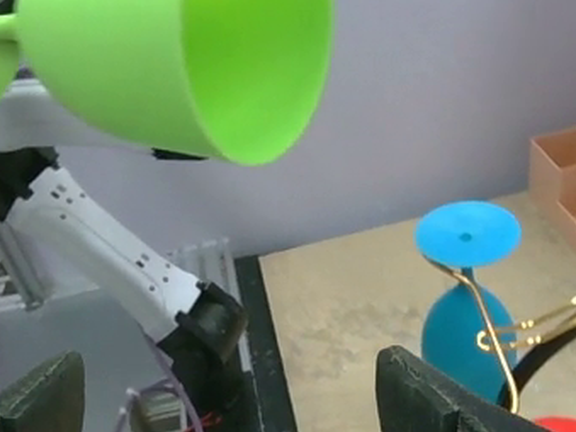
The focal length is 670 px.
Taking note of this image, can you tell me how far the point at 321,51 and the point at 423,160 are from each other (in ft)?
2.468

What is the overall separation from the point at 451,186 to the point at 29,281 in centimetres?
62.6

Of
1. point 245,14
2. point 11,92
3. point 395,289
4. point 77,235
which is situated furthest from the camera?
point 395,289

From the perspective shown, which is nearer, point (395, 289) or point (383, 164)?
point (395, 289)

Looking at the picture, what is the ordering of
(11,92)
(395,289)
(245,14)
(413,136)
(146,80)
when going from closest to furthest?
(146,80), (245,14), (11,92), (395,289), (413,136)

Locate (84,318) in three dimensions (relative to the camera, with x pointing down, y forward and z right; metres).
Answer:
(0.144, 0.912, -0.287)

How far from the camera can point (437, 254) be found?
492 millimetres

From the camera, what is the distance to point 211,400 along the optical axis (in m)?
0.709

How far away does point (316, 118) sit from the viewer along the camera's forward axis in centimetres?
90.6

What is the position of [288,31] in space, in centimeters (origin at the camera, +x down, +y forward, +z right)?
(-6.3, 23.7, 0.0)

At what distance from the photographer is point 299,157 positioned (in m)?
0.932

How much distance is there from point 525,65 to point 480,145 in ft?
0.389

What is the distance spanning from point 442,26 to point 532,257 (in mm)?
308

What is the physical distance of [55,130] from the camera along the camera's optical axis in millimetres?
532

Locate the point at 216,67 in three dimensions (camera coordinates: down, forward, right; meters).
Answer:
(-0.051, 0.236, -0.025)

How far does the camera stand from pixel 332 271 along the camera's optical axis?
0.910 m

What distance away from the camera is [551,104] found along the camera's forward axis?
955 mm

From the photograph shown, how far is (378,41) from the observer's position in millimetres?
863

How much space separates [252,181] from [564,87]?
43.9cm

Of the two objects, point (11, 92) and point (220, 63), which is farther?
point (11, 92)

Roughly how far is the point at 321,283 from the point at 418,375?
77.7 cm

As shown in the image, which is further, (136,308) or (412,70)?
(412,70)

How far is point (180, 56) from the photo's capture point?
176mm
